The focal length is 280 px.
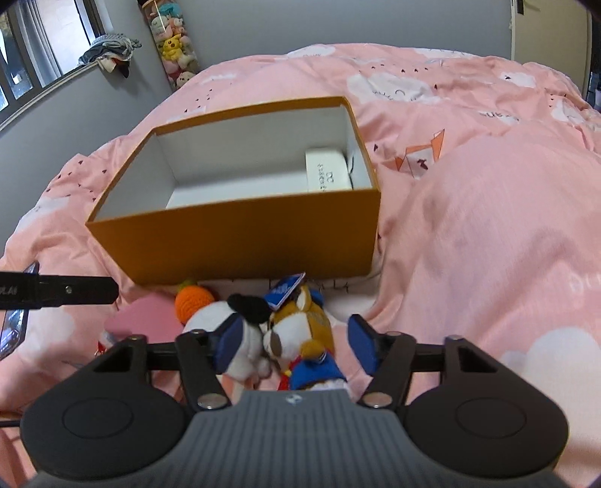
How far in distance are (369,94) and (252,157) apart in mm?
304

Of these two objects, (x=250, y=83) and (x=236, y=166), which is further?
(x=250, y=83)

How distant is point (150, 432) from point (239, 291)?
0.253m

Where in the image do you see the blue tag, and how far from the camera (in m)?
(287, 295), 0.225 m

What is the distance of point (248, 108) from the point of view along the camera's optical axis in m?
0.356

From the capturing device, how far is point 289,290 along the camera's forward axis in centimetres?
22.8

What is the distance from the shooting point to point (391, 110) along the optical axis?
16.44 inches

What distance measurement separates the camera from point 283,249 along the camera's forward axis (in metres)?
0.262

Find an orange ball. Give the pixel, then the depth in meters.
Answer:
(193,302), 0.258 meters

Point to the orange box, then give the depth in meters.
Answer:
(240,233), 0.247 meters

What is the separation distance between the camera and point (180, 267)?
0.290 meters

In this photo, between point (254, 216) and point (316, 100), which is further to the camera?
point (316, 100)

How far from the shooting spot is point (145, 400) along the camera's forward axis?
0.050m

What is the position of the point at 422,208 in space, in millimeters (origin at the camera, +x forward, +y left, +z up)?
(243, -119, 41)

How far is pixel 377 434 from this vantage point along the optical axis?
42mm

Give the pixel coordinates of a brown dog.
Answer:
(300, 326)

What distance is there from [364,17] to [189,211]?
6.304ft

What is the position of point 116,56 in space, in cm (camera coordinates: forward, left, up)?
(113.0, 109.4, 119.4)

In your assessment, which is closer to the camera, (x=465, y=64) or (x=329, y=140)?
(x=329, y=140)

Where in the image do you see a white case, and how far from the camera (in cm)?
(326, 176), 35.8 cm

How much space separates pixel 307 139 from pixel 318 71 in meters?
0.284

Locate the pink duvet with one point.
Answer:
(488, 233)

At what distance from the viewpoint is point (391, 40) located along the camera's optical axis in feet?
4.567
